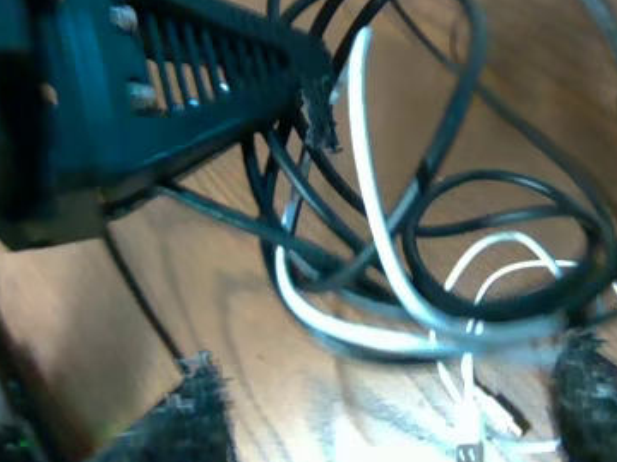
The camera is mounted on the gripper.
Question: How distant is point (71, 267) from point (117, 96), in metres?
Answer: approximately 0.394 m

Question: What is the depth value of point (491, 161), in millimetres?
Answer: approximately 326 mm

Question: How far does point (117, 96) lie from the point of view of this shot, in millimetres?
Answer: approximately 131 mm

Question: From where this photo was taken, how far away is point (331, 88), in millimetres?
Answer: approximately 168 mm

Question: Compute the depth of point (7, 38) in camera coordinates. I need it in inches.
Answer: approximately 4.6 in

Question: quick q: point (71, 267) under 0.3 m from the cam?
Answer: no

